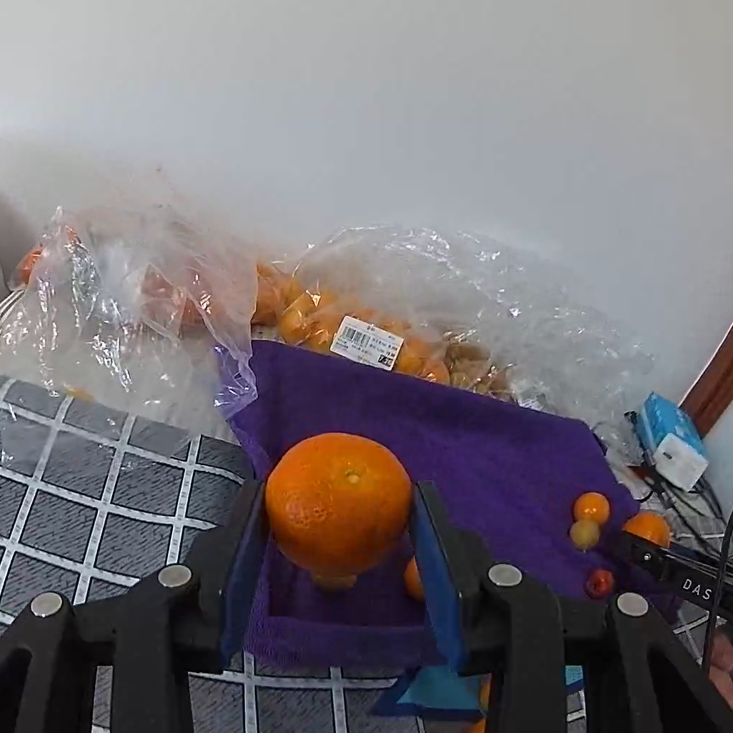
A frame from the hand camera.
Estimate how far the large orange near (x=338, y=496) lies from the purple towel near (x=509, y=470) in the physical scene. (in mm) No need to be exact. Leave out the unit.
290

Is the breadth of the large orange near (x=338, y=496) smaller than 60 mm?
yes

